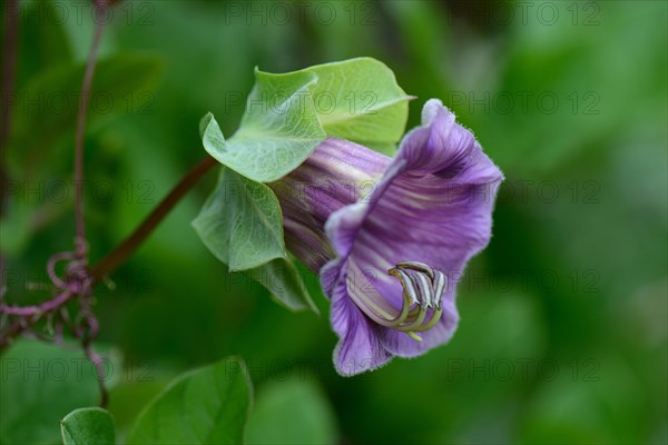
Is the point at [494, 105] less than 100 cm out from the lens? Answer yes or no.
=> Yes
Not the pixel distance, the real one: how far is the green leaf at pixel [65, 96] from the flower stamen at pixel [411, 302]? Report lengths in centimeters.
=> Straight line: 10.3 cm.
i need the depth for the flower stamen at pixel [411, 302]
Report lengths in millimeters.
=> That's 275 mm.
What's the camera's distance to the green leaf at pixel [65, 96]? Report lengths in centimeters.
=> 33.8 cm, roughly.
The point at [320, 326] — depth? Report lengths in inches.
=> 15.3 in from the camera.
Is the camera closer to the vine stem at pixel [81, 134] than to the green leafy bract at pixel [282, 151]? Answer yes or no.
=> No
